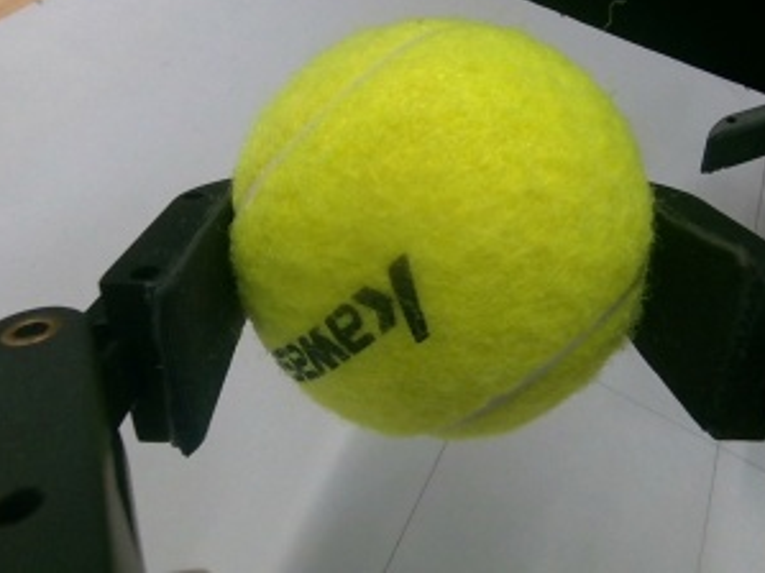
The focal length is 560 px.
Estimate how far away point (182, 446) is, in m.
0.084
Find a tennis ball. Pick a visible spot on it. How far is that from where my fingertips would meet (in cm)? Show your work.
Where the fingertips would meet: at (418, 242), depth ≈ 10.8 cm
Tennis ball: at (441, 188), depth ≈ 7.4 cm
Forward = object depth - fingertip depth = 7.4 - 10.8 = -3.4 cm
Right of the fingertips ≈ 0.2 cm
Down from the fingertips ≈ -0.6 cm
Total distance = √(forward² + right² + down²) = √((-3.4)² + 0.2² + (-0.6)²) = 3.5 cm
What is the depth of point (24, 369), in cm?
6.5
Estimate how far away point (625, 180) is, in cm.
8.2
